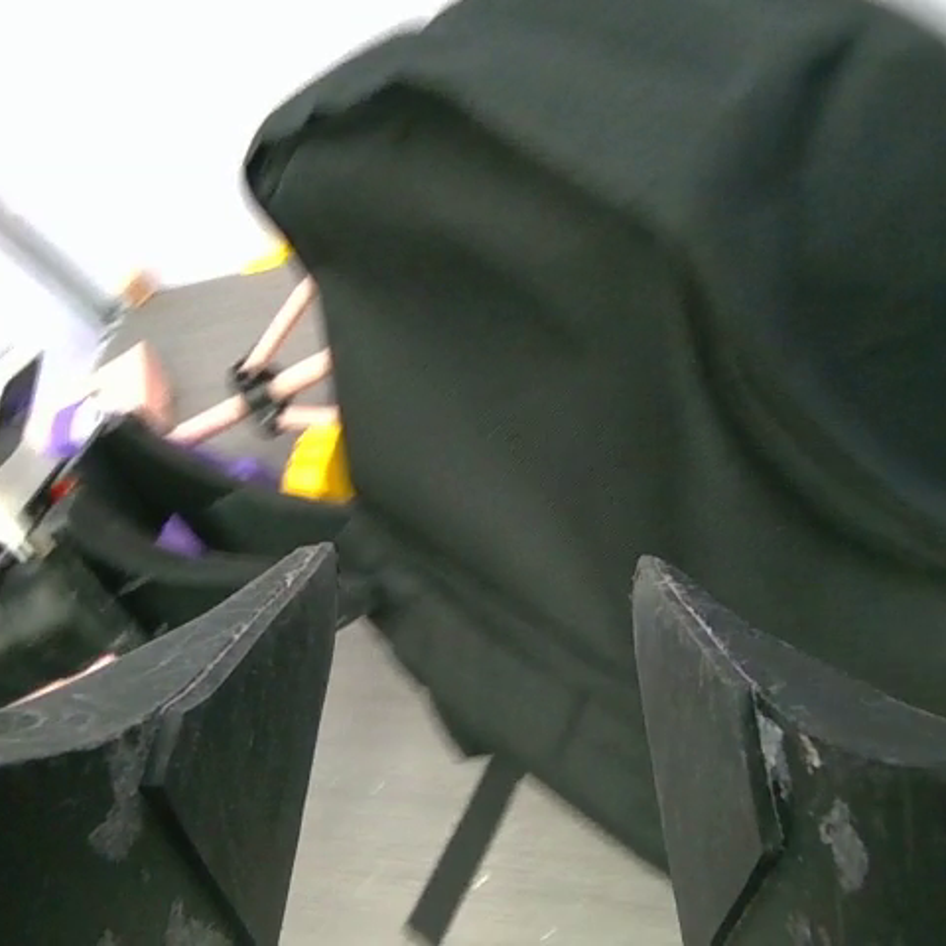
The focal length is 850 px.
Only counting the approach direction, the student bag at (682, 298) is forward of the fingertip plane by 6 cm.
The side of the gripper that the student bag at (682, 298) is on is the right.
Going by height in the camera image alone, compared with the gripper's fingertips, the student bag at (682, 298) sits higher.
